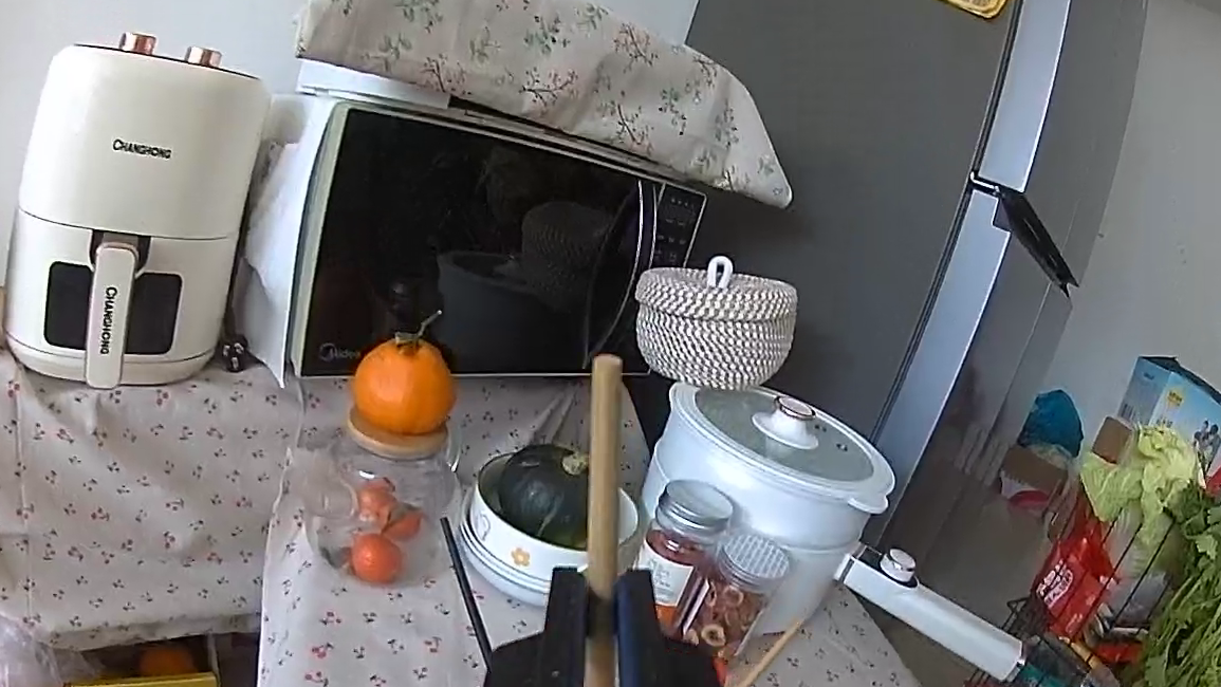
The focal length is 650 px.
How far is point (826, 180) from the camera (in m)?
0.804
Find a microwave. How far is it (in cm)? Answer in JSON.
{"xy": [507, 239], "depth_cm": 60.6}
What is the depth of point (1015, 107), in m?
0.596
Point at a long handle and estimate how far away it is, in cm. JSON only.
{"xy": [113, 263], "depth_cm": 37.6}
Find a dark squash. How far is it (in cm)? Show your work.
Location: (542, 482)
Edge pixels: (540, 539), (544, 444)
Span in the image = sqrt((544 - 540)**2 + (539 - 444)**2) = 95 px
Actual span ~ 8.5 cm
Distance = focal length * actual span / span in the image = 650 * 8.5 / 95 = 58.2 cm
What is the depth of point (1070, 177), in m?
0.748
